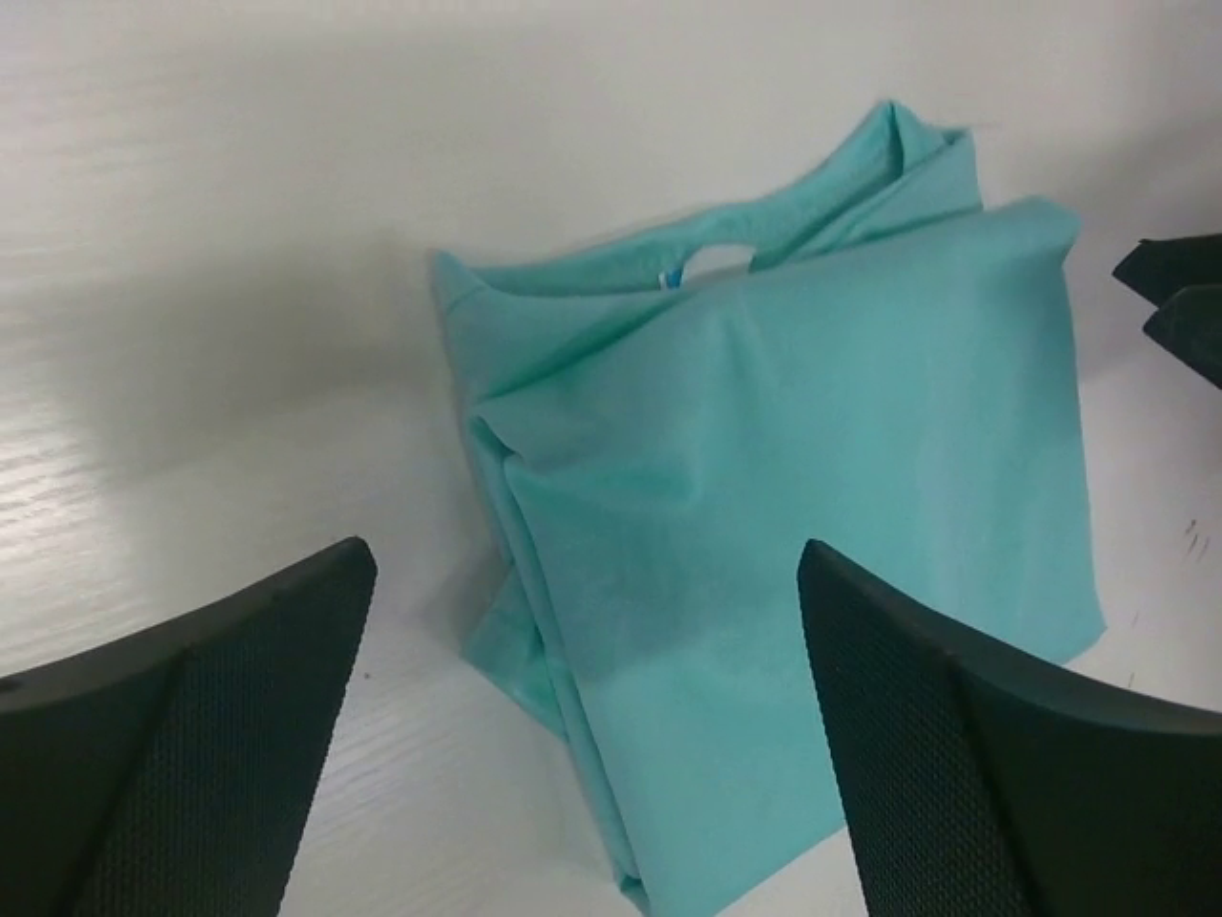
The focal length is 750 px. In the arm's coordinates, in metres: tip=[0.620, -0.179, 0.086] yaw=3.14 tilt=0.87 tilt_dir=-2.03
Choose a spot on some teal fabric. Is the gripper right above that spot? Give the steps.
Teal fabric: at (863, 392)
Spot straight below the gripper: (503, 511)
Gap right in the image ~ 0.099 m
Gap up in the image ~ 0.030 m
Image right, in the arm's axes = (cos(yaw), sin(yaw)) = (cos(3.14), sin(3.14)) = (-1.000, 0.002)
Image up, in the arm's axes = (-sin(yaw), cos(yaw)) = (-0.002, -1.000)
Move = gap right * image right + gap up * image up = 0.099 * (-1.000, 0.002) + 0.030 * (-0.002, -1.000) = (-0.099, -0.030) m
Goal = tip + move = (0.620, -0.179) + (-0.099, -0.030) = (0.521, -0.209) m
Distance to move = sqrt((-0.099)**2 + (-0.030)**2) = 0.103 m
Lined up (within 0.02 m)? 0.103 >= 0.02, so no
